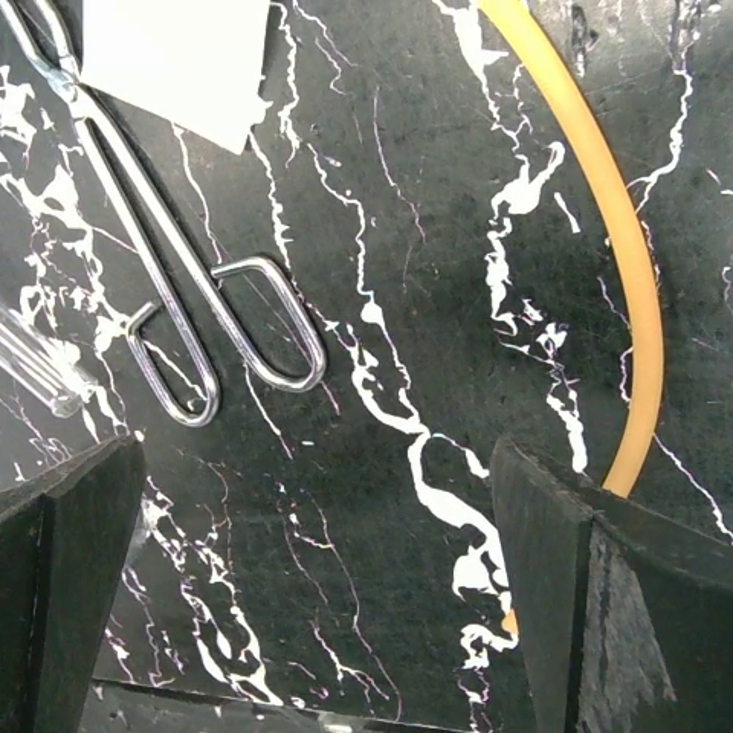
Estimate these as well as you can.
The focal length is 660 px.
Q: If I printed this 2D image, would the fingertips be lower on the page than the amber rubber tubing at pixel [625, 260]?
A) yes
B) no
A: A) yes
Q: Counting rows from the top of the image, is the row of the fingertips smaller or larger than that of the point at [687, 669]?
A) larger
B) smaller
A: B) smaller
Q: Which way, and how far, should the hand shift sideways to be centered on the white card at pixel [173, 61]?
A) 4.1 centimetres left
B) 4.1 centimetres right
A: A) 4.1 centimetres left
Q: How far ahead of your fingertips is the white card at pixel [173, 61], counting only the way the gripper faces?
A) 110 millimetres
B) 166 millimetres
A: A) 110 millimetres
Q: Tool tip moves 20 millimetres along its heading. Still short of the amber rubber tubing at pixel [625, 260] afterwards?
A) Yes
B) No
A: A) Yes
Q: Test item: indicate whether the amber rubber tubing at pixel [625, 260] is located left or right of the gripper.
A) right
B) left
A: A) right
